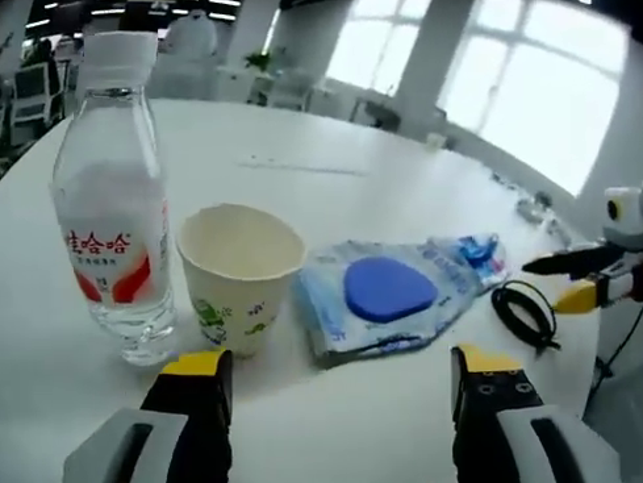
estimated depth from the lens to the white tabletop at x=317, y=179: 47 cm
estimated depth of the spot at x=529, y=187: 183 cm
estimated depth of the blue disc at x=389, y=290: 26 cm
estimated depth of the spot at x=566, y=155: 150 cm
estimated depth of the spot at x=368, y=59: 322 cm
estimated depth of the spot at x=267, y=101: 283 cm
